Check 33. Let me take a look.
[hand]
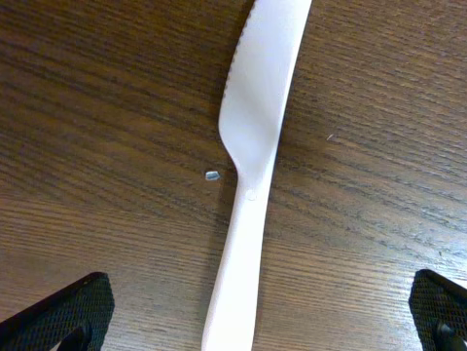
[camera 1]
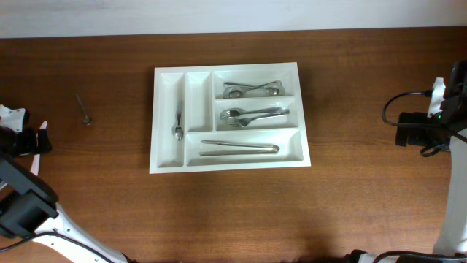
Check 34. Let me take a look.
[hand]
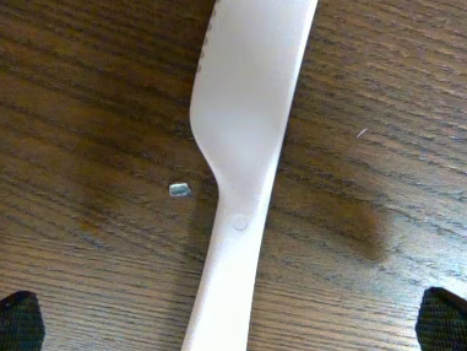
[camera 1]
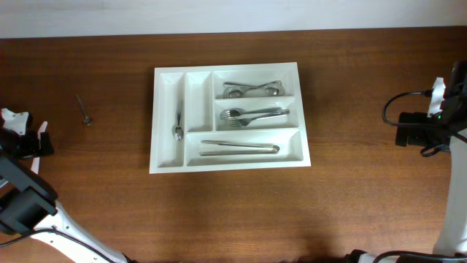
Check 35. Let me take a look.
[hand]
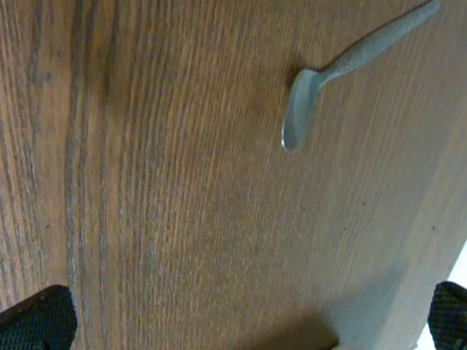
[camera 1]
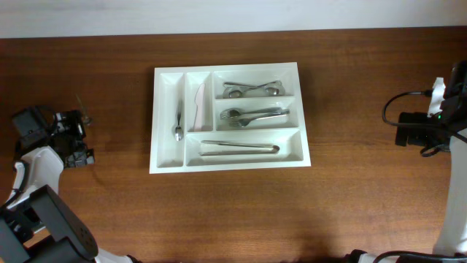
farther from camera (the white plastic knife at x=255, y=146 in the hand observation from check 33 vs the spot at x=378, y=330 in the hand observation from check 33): the spot at x=378, y=330 in the hand observation from check 33
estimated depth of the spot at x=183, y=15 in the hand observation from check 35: 13 centimeters
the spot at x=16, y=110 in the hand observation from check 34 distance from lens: 10 centimeters
